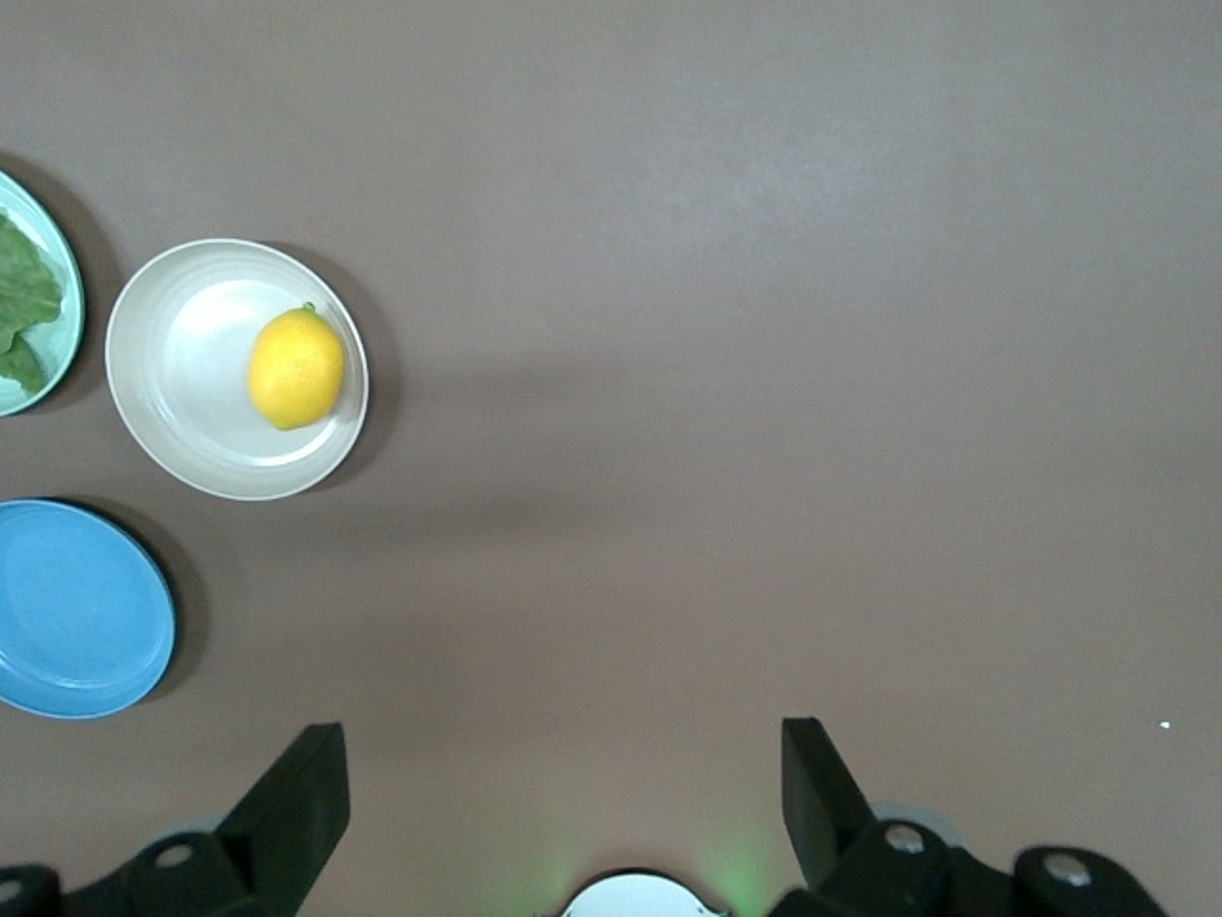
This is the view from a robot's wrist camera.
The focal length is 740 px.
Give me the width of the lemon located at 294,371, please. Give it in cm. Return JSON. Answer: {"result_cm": 7.6}
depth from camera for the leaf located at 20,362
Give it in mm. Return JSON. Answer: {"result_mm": 561}
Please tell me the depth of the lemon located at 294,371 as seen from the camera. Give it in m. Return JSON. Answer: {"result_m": 0.513}
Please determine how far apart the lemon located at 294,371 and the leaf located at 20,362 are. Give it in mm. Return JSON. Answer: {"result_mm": 238}
